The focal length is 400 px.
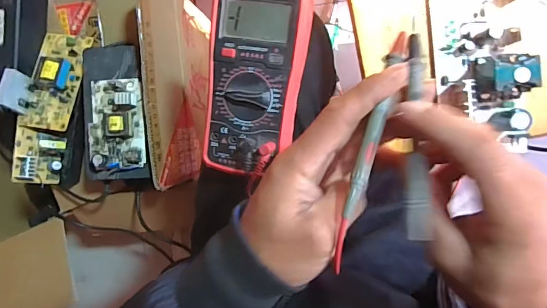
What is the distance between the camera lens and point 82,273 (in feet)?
3.278

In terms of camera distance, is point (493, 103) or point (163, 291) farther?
point (493, 103)

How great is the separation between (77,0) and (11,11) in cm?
9.6

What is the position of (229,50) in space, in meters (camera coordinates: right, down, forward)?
(-0.041, -0.097, 0.374)

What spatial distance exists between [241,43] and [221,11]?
0.034 metres

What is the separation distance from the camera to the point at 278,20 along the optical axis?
0.362m

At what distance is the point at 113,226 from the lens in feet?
2.391

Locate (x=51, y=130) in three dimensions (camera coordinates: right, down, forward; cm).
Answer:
(-33.2, -3.4, 60.0)

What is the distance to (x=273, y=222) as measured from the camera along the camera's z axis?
0.800ft

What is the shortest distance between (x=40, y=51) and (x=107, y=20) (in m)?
0.111

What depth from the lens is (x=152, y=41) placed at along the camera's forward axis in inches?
21.75

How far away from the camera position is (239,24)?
14.71 inches

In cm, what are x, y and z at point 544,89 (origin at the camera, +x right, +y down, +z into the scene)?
(23.8, -5.6, 35.2)

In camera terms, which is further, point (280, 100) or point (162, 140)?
point (162, 140)

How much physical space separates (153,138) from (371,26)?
331mm

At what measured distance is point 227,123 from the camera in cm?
38.9

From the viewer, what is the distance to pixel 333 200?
0.248m

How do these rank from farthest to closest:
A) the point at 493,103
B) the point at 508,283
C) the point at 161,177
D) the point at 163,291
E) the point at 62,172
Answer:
1. the point at 62,172
2. the point at 161,177
3. the point at 493,103
4. the point at 163,291
5. the point at 508,283

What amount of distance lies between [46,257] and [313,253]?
596mm

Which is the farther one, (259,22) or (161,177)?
(161,177)

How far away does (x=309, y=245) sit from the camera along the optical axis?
0.241 m

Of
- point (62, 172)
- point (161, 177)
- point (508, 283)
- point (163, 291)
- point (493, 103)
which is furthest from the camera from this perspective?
point (62, 172)

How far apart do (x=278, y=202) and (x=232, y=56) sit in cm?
18.3
